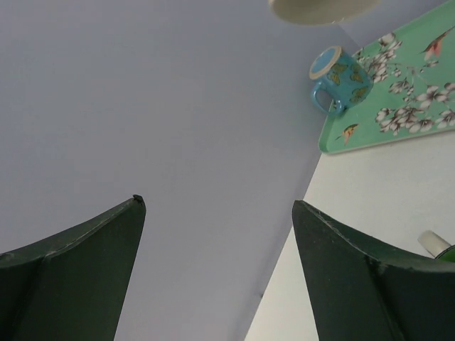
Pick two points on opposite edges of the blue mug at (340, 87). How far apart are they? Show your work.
Actual size ≈ 13.1 cm
Endpoints: (314, 61), (356, 103)
Size in the image = √((356 - 314)² + (103 - 61)²) = 59 px
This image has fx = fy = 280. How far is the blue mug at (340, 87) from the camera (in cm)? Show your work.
Depth = focal length × actual size / size in the image = 280 × 13.1 / 59 = 62.2 cm
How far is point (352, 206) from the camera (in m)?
0.483
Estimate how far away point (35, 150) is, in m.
0.403
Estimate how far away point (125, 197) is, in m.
0.462
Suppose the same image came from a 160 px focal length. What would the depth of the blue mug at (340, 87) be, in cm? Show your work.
Depth = focal length × actual size / size in the image = 160 × 13.1 / 59 = 35.5 cm
